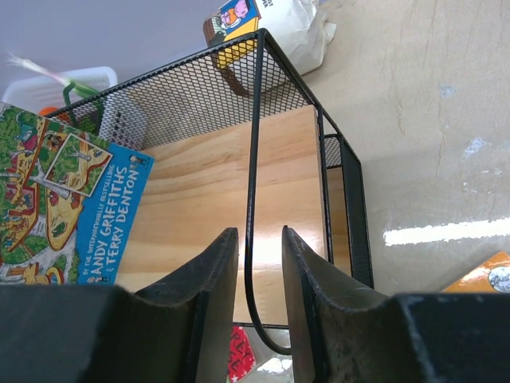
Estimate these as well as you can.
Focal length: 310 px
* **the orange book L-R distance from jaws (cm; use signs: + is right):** 20.5
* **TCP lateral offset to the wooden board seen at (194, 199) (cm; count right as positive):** -5.5
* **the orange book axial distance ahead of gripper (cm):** 3.9
